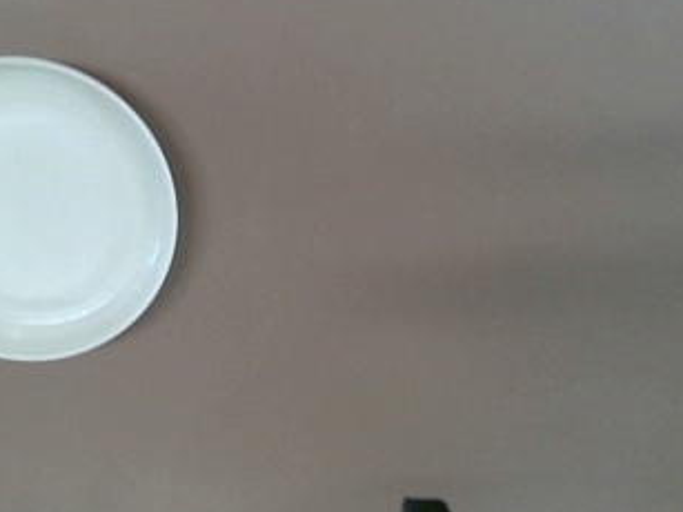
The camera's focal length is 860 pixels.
Report the depth value at the beige plate.
about 0.537m

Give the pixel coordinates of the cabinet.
not in this picture

Judging from the image, how far is pixel (x=577, y=194) from pixel (x=141, y=185)?
about 0.281m

